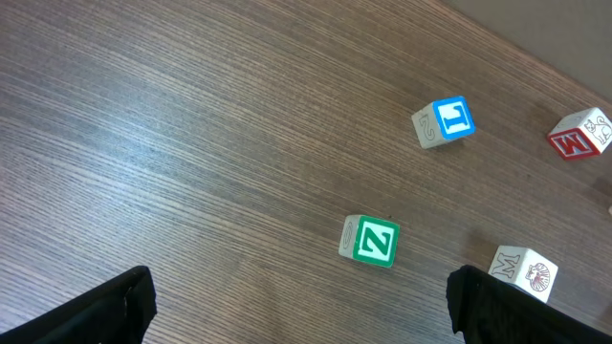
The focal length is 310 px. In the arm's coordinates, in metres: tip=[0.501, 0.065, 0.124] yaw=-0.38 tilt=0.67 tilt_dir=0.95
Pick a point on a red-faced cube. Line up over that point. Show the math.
Red-faced cube: at (580, 135)
Spot straight below the gripper: (271, 254)
Gap right in the image ≈ 0.260 m
Gap up in the image ≈ 0.098 m
Image right, in the arm's axes = (cos(yaw), sin(yaw)) = (cos(-0.38), sin(-0.38)) = (0.929, -0.371)
Image up, in the arm's axes = (-sin(yaw), cos(yaw)) = (0.371, 0.929)
Move = gap right × image right + gap up × image up = 0.260 × (0.929, -0.371) + 0.098 × (0.371, 0.929) = (0.278, -0.005) m
Goal = tip + move = (0.501, 0.065) + (0.278, -0.005) = (0.779, 0.060) m
Distance to move = √(0.278² + (-0.005)²) = 0.278 m
Lined up before the move (within 0.02 m)? 0.278 ≥ 0.02, so no
